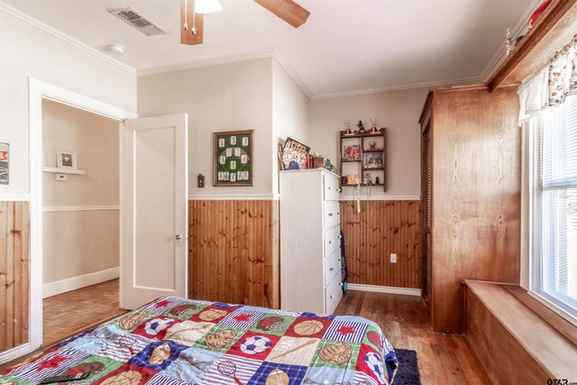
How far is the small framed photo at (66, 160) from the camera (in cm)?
400.8
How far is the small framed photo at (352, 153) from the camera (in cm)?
407.4
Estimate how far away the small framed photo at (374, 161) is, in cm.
400.0
